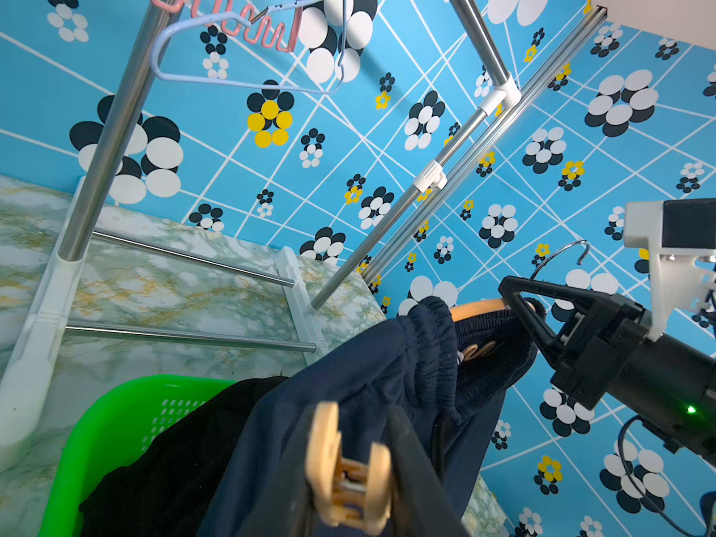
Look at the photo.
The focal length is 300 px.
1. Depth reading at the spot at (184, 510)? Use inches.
In camera coordinates, the spot at (184, 510) has a depth of 10.3 in.
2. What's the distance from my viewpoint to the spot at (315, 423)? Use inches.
The distance from the camera to the spot at (315, 423) is 3.1 in.
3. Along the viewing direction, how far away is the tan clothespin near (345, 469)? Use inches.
From where the picture was taken, the tan clothespin near (345, 469) is about 2.9 in away.
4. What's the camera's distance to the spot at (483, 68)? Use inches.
The spot at (483, 68) sits 28.5 in from the camera.
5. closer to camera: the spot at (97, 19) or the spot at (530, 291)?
Between the spot at (97, 19) and the spot at (530, 291), the one more in the foreground is the spot at (530, 291).
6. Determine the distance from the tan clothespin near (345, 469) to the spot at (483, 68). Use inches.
Taking depth into account, the tan clothespin near (345, 469) and the spot at (483, 68) are 34.5 in apart.
